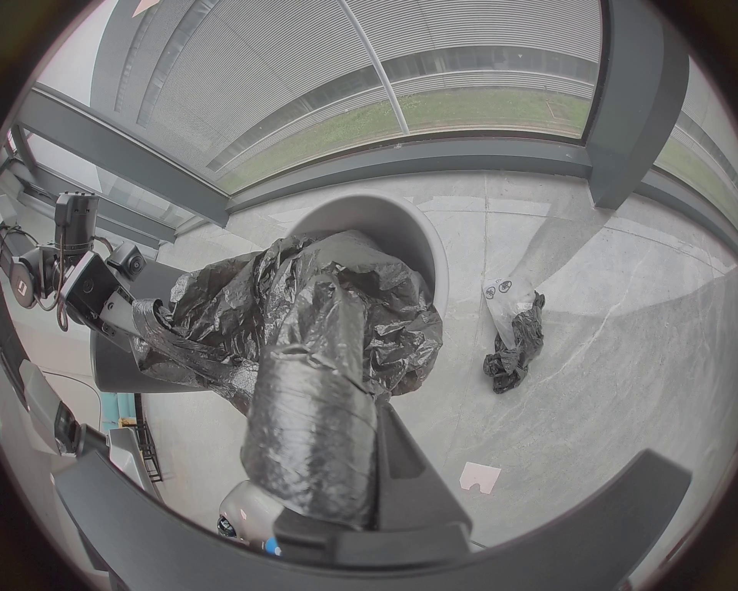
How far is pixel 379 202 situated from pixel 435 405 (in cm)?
35.4

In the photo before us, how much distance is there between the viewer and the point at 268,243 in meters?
0.64

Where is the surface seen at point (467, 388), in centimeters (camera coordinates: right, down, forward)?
(17.9, 16.6, 32.0)

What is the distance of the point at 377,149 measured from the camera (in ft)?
1.52

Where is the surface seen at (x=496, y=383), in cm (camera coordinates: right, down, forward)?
(21.8, 14.6, 28.7)

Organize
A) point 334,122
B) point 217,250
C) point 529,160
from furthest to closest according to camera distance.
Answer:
1. point 217,250
2. point 334,122
3. point 529,160

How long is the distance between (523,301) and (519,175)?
1.016ft

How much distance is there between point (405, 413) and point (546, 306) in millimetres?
337

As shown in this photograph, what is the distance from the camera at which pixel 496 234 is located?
0.35 m

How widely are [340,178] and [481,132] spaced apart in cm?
39.7

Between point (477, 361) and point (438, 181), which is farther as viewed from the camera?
point (438, 181)

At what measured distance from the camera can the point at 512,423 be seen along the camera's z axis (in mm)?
268

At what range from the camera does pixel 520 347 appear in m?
0.24

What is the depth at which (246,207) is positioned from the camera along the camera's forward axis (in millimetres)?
781

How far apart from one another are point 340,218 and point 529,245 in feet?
1.17

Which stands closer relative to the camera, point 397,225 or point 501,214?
point 397,225

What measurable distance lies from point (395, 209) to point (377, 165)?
362 millimetres

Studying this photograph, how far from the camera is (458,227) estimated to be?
1.261 ft

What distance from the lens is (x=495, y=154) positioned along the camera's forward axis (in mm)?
324

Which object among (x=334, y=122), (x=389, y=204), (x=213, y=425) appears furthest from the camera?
(x=213, y=425)

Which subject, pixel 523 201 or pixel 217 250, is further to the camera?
pixel 217 250

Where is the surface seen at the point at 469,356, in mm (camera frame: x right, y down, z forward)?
(184, 107, 330)

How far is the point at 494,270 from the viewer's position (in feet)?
1.12
